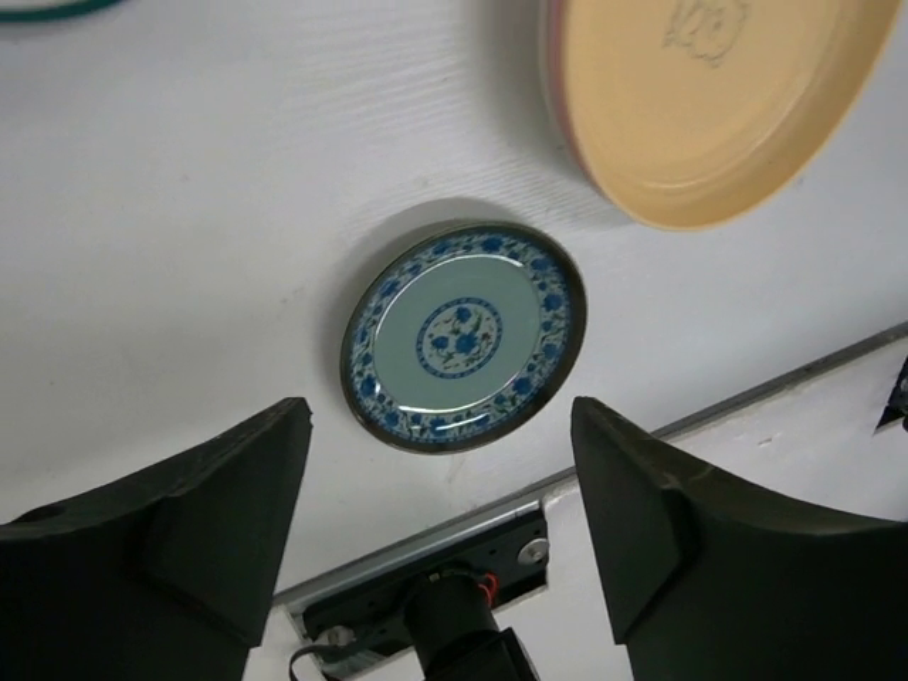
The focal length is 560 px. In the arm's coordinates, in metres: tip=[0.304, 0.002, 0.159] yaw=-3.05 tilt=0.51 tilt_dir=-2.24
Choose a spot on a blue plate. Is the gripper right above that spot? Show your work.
Blue plate: pixel (464, 336)
Where the gripper would land: (335, 239)
Gap right in the picture ~ 0.067 m
Gap up in the picture ~ -0.069 m
Picture right, in the arm's axes = (cos(yaw), sin(yaw)) = (cos(-3.05), sin(-3.05)) = (-0.996, -0.091)
Picture up, in the arm's axes = (-sin(yaw), cos(yaw)) = (0.091, -0.996)
Move = gap right * picture right + gap up * picture up = 0.067 * (-0.996, -0.091) + (-0.069) * (0.091, -0.996) = (-0.073, 0.063) m
Goal = tip + move = (0.304, 0.002) + (-0.073, 0.063) = (0.231, 0.065) m
Distance to move = sqrt((-0.073)**2 + 0.063**2) = 0.096 m
Lined up (within 0.02 m)? 0.096 >= 0.02, so no
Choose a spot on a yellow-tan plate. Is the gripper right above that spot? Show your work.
Yellow-tan plate: pixel (691, 105)
Where the gripper would land: (335, 239)
Gap right in the picture ~ 0.184 m
Gap up in the picture ~ 0.053 m
Picture right, in the arm's axes = (cos(yaw), sin(yaw)) = (cos(-3.05), sin(-3.05)) = (-0.996, -0.091)
Picture up, in the arm's axes = (-sin(yaw), cos(yaw)) = (0.091, -0.996)
Move = gap right * picture right + gap up * picture up = 0.184 * (-0.996, -0.091) + 0.053 * (0.091, -0.996) = (-0.178, -0.070) m
Goal = tip + move = (0.304, 0.002) + (-0.178, -0.070) = (0.126, -0.068) m
Distance to move = sqrt((-0.178)**2 + (-0.070)**2) = 0.191 m
Lined up (within 0.02 m)? 0.191 >= 0.02, so no
